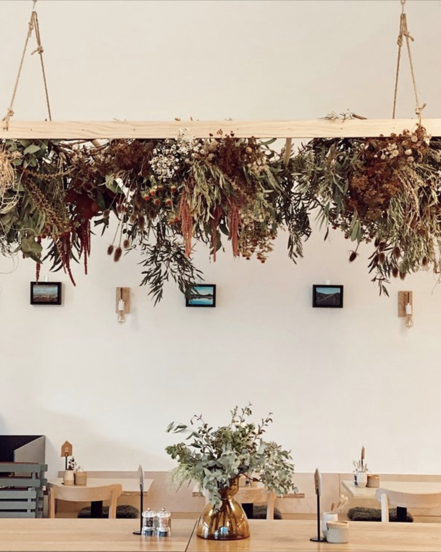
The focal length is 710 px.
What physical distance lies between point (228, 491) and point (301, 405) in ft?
11.2

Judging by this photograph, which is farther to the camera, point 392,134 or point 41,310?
point 41,310

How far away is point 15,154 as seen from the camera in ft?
11.3

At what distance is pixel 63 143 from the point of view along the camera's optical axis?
370 centimetres

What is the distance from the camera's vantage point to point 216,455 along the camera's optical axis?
3.41 meters

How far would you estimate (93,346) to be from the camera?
6754mm

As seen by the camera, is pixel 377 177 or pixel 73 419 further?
pixel 73 419

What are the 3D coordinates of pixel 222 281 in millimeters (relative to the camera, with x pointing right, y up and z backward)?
(18, -54, -6828)

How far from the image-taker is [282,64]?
692 centimetres

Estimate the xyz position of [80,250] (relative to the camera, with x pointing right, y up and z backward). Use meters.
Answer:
(-0.76, 0.14, -3.87)

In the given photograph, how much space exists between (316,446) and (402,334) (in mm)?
1326

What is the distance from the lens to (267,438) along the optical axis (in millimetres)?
6625

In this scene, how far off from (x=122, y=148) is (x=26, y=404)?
152 inches

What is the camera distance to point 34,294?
6766 mm

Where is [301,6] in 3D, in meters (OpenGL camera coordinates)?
(0.79, 2.62, -6.93)

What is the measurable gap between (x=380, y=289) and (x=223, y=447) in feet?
6.76

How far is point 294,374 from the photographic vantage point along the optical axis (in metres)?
6.72

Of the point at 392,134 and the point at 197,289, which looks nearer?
the point at 392,134

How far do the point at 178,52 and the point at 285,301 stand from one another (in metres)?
2.63

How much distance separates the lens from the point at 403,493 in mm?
5398

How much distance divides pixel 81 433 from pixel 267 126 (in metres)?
4.22
